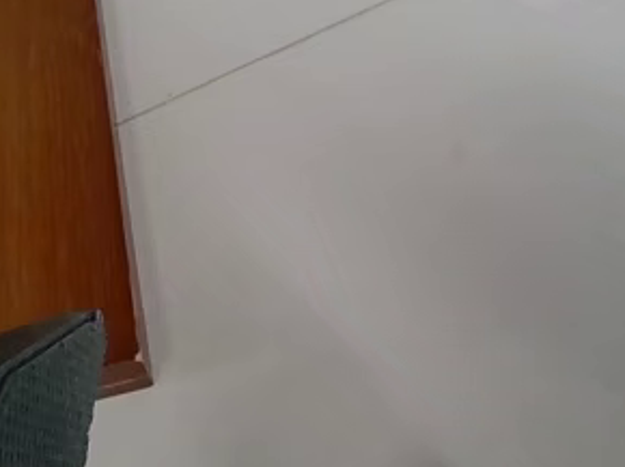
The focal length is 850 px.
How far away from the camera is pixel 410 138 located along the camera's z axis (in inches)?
7.23

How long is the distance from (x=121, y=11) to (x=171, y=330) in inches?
4.27

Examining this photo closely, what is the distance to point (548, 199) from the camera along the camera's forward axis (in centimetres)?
16.8

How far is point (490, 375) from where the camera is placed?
14.0cm

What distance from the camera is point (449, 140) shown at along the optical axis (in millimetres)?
182

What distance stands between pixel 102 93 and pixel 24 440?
0.135m

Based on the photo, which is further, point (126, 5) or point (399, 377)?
point (126, 5)

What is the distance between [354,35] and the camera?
0.693 ft

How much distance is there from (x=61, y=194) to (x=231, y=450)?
7.4 cm

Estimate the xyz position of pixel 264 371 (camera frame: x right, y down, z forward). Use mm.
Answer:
(-8, 24, 144)

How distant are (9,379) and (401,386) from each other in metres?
0.079

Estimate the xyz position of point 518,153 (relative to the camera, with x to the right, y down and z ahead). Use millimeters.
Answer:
(43, -16, 178)

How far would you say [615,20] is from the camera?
0.209 m

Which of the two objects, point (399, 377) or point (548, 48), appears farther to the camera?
point (548, 48)

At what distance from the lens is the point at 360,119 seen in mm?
189

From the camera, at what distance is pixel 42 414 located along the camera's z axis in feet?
0.263

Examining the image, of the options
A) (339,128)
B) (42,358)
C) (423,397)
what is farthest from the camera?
(339,128)

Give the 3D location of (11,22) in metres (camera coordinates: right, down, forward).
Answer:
(-0.077, -0.054, 0.218)

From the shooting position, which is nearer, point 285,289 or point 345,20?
point 285,289

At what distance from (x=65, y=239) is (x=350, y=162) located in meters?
0.060

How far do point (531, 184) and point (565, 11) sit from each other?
0.209 feet

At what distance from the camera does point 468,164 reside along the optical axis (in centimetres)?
17.7

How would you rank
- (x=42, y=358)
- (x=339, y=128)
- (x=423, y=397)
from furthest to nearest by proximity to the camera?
(x=339, y=128)
(x=423, y=397)
(x=42, y=358)
